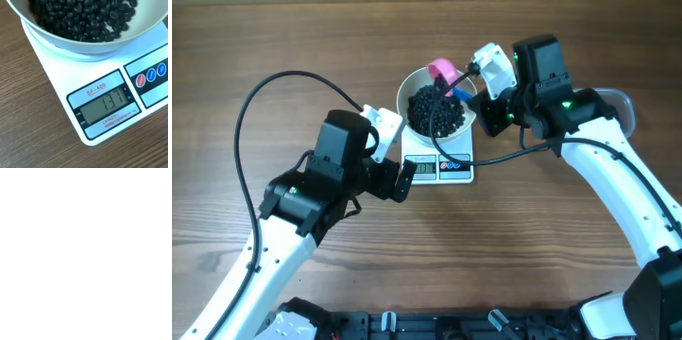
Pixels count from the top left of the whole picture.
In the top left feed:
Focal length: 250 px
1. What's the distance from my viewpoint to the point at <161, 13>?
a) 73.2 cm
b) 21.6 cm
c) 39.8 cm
b
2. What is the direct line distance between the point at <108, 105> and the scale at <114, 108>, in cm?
0.8 cm
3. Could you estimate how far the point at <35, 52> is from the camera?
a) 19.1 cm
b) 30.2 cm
b
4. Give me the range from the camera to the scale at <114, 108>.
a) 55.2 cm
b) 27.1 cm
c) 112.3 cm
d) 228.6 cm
b
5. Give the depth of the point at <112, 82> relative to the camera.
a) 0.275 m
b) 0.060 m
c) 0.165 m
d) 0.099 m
a
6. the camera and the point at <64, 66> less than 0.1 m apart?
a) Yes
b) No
b
